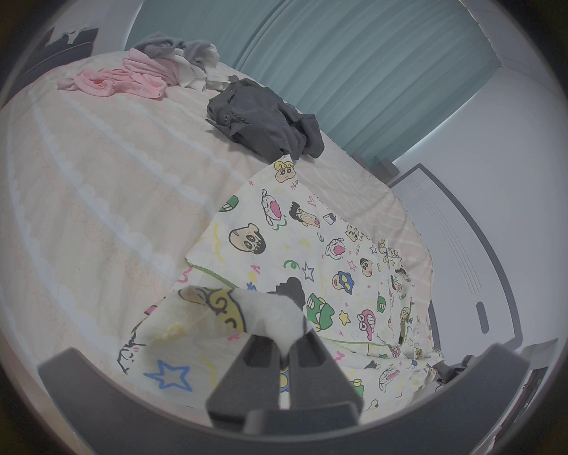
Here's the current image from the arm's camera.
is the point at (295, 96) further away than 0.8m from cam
Yes.
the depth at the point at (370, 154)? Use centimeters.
The point at (370, 154) sits about 137.6cm away.
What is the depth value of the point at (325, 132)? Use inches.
About 50.6in.
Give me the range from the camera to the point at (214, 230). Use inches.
Depth: 5.7in.
